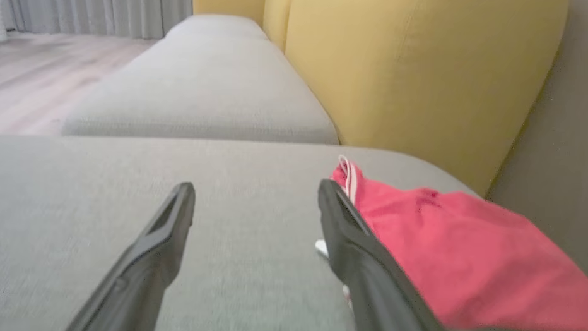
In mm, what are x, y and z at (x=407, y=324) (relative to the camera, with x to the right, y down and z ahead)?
(22, 31, 63)

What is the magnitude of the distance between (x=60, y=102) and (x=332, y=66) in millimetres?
1431

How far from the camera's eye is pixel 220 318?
0.194 meters

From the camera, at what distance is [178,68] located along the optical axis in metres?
0.776

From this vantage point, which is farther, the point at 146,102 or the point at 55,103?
the point at 55,103

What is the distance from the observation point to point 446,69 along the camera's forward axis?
55.6 centimetres

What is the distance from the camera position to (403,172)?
42.9 centimetres

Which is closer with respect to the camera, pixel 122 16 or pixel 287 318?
pixel 287 318

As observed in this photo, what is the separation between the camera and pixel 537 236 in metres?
0.309

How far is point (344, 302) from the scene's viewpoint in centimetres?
22.1

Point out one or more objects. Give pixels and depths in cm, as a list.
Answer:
- yellow backrest (417, 52): 54.5 cm
- folded garment (467, 267): 23.5 cm

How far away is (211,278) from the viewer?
0.709 feet

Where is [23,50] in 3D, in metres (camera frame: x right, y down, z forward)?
(-2.261, -0.975, 2.299)

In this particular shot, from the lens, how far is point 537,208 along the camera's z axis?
611 millimetres

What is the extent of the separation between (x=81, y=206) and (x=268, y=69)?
2.372 ft

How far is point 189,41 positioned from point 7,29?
11.035 ft

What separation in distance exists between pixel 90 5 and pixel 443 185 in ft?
12.926

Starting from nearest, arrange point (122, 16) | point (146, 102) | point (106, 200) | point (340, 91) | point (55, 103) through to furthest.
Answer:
point (106, 200) → point (146, 102) → point (340, 91) → point (55, 103) → point (122, 16)
